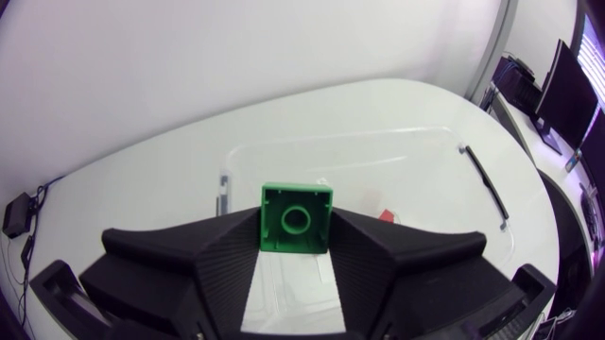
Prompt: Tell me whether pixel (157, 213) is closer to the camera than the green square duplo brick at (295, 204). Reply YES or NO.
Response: NO

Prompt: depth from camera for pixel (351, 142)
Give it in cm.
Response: 21.4 cm

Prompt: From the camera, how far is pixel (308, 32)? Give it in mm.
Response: 453 mm

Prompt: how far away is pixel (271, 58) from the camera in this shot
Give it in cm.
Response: 46.8 cm

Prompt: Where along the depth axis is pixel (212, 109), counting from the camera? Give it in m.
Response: 0.496 m

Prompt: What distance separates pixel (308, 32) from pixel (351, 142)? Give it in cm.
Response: 36.7 cm

